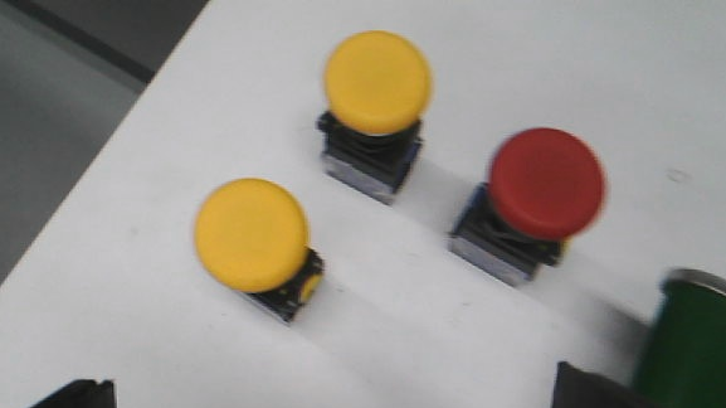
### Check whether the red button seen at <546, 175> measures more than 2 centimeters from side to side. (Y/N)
Y

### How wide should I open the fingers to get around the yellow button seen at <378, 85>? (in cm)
roughly 3.6 centimeters

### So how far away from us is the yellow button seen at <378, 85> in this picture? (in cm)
roughly 21.3 centimeters

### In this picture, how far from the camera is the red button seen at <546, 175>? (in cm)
roughly 20.4 centimeters

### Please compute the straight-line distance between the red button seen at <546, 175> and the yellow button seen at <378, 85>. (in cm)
roughly 6.4 centimeters

